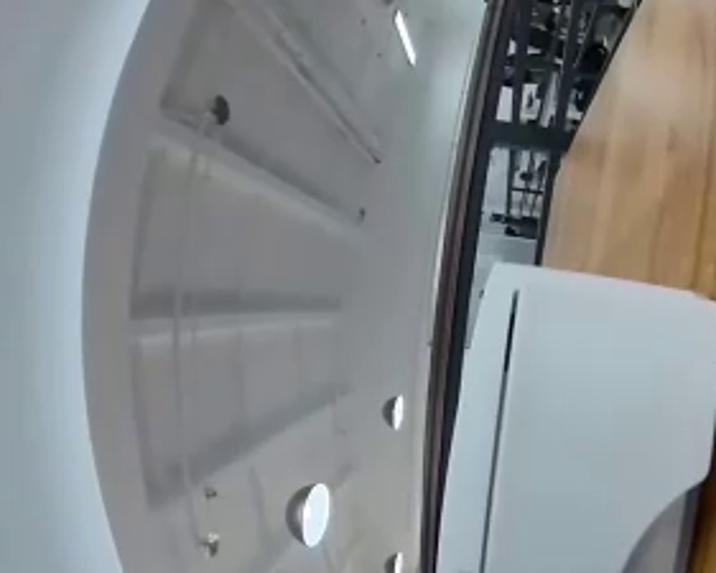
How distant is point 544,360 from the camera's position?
0.319ft

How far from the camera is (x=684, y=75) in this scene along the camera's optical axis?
0.544 ft

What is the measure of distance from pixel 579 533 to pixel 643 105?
305 mm

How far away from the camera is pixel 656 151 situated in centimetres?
19.6

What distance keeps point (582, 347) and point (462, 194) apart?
38.55 inches

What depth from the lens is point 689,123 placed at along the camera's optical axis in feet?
0.49

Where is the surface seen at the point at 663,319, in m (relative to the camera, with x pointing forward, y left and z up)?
(0.086, -0.084, -0.005)

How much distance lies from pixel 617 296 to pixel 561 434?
4.4 centimetres

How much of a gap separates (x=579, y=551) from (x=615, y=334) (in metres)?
0.07

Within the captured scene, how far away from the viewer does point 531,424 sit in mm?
94

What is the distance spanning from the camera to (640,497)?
0.07 m

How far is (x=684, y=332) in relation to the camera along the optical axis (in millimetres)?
83

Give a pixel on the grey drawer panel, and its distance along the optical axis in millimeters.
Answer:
(592,487), 81 millimeters

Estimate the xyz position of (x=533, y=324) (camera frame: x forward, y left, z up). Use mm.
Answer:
(101, -48, -9)

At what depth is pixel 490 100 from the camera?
1011 mm
